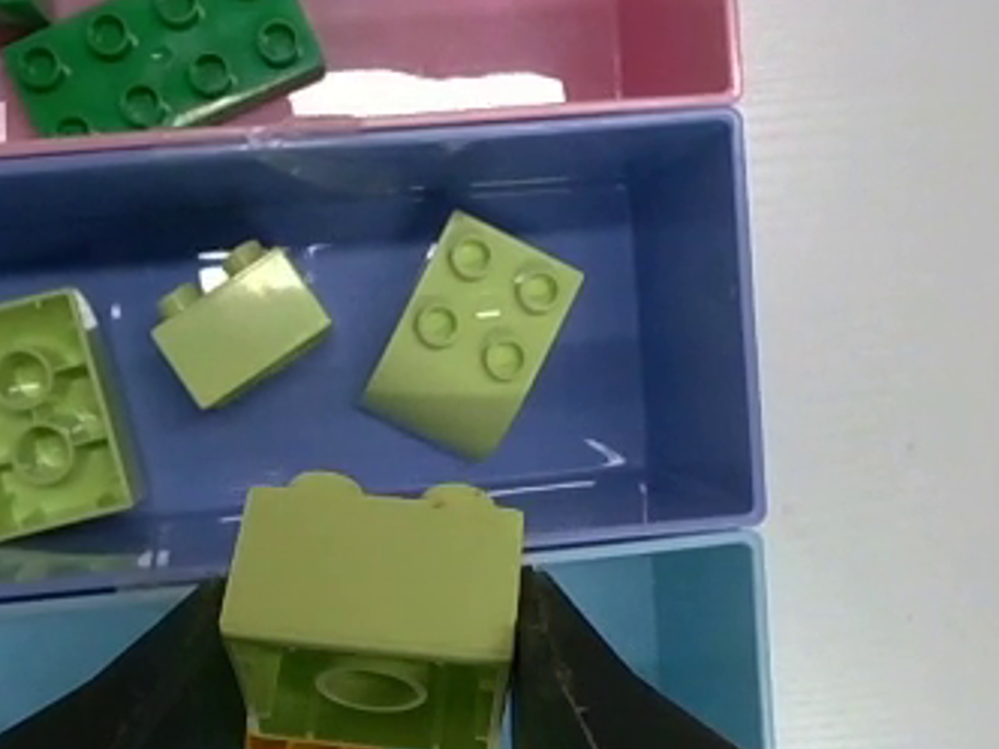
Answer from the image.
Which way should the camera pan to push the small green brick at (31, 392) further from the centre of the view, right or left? right
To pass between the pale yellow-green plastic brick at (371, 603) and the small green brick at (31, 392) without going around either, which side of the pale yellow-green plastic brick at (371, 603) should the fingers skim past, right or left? left
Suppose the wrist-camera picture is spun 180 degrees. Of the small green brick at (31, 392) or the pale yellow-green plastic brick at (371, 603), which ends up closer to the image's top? the pale yellow-green plastic brick
